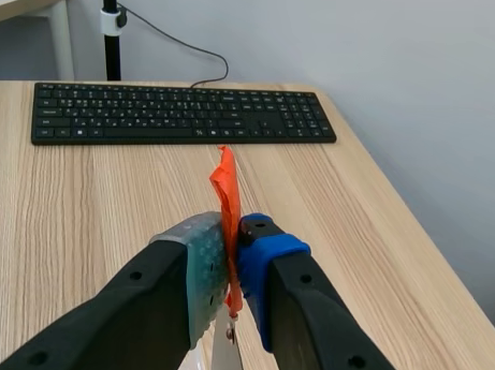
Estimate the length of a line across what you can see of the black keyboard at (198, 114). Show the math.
True span: about 41.1 cm
Edges: (32, 114), (325, 114)
Span in pixels = 325 - 32 = 293 px
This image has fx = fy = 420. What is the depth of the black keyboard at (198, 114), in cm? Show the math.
Depth = focal length * true span / span in pixels = 420 * 41.1 / 293 = 58.9 cm
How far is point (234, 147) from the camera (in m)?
0.585
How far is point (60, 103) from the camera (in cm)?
53.9
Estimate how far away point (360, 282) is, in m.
0.471
